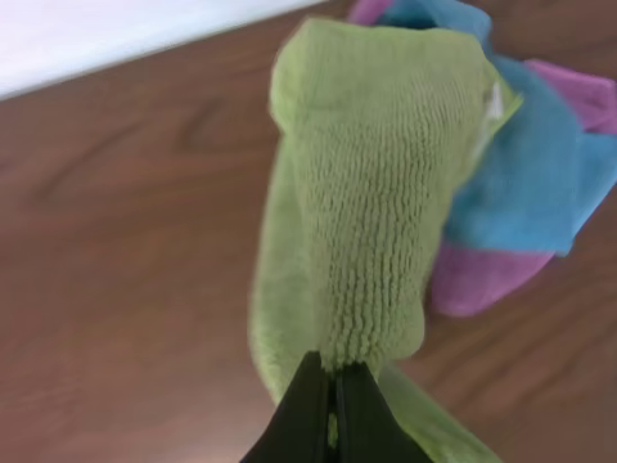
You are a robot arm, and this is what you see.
[request] Work out how far the purple cloth at column 498, row 278 is from the camera's viewpoint.
[reply] around 26.5 cm
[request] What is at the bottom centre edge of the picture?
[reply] black gripper tips
[request] From where this photo was taken, how far away is the spot at pixel column 361, row 57?
[reply] around 16.0 cm
[request] At what distance from the camera does the spot at pixel column 145, row 40 appear?
[reply] around 36.4 cm
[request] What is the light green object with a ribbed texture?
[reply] It is a piece of cloth.
[request] How far is the spot at pixel column 41, row 256 away from the blue cloth at column 540, row 167?
[reply] around 38.3 cm
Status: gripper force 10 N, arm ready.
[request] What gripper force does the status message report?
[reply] The gripper force is 10 N.
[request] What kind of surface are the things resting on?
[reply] They are on a brown surface that looks like wood.
